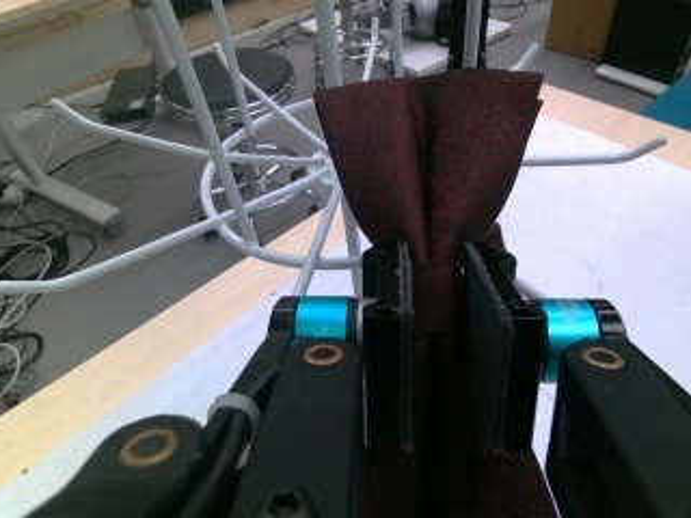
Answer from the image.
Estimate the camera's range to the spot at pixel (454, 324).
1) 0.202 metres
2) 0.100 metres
2) 0.100 metres
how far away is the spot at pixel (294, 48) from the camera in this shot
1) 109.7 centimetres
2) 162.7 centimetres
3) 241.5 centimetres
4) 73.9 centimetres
3) 241.5 centimetres
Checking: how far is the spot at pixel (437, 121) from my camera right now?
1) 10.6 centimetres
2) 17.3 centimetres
1) 10.6 centimetres
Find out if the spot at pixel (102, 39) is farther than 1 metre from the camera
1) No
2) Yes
2) Yes
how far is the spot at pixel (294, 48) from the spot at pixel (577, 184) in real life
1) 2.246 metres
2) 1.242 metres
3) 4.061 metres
1) 2.246 metres
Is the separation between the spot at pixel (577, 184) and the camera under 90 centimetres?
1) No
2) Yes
2) Yes
